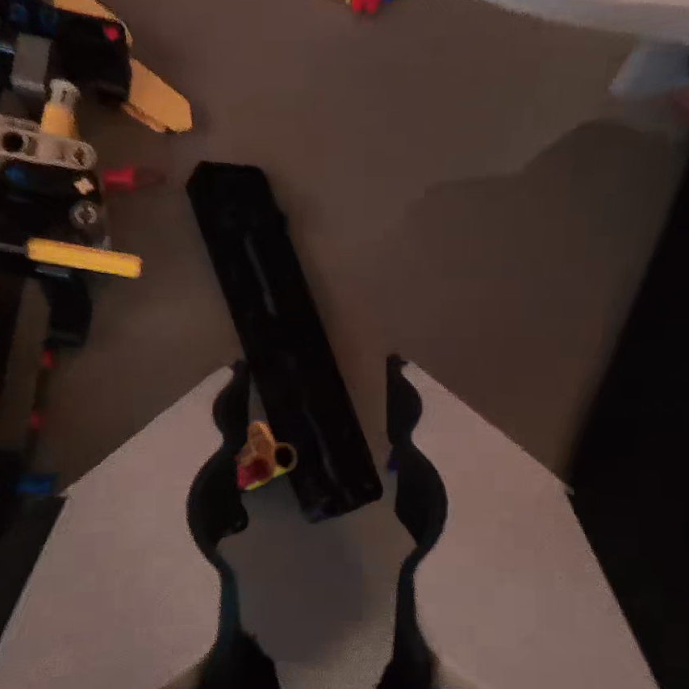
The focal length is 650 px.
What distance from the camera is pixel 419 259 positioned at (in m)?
0.21

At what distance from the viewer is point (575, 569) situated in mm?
80

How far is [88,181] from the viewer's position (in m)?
0.17

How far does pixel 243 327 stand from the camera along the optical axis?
6.93 inches

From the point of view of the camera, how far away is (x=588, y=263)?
22.2cm

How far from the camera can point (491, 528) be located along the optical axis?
0.09m

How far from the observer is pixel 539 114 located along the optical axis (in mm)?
237

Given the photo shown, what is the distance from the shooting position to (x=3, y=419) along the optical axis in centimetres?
15.9
